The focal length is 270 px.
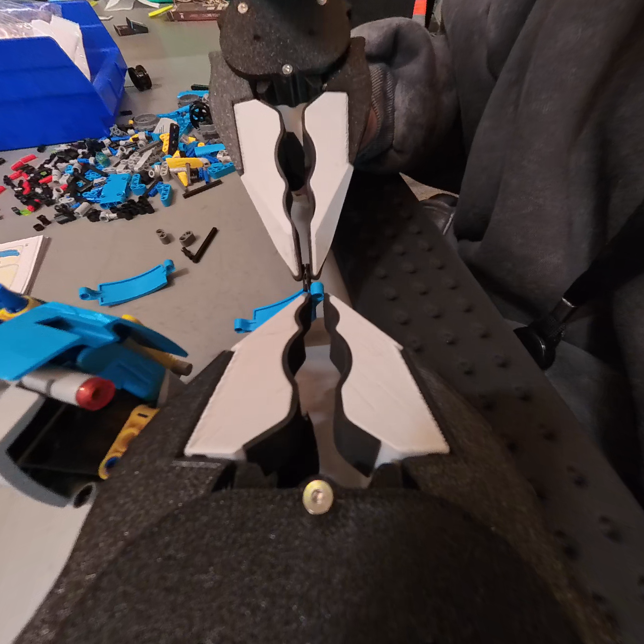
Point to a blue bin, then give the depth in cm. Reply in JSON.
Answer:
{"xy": [45, 94], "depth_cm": 32.3}

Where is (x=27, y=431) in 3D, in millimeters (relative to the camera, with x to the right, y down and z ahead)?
(-74, 27, 68)

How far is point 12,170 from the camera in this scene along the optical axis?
1.094 feet

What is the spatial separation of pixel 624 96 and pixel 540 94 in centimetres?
3.5

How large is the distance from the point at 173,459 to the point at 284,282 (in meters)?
0.184

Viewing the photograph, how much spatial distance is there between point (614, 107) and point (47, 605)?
26.0cm

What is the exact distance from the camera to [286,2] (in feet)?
0.486

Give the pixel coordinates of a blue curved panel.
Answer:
(264,313)

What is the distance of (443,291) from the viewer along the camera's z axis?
20.1 centimetres

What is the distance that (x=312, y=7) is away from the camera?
14.8cm

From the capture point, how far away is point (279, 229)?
0.486ft

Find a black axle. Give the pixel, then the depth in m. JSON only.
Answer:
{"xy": [203, 244], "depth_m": 0.254}

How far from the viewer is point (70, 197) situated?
0.954ft

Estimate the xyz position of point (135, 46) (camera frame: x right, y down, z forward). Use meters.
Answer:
(-0.438, -0.647, 0.635)

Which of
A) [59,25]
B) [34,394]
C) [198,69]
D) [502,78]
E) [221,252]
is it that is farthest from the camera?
[198,69]

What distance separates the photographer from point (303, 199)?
0.963ft

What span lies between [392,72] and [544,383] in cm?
26.4

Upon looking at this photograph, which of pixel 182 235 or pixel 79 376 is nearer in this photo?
pixel 79 376

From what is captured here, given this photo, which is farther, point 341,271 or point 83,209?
point 83,209

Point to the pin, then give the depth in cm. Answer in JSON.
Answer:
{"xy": [306, 281], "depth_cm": 15.4}

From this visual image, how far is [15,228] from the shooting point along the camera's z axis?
10.78 inches
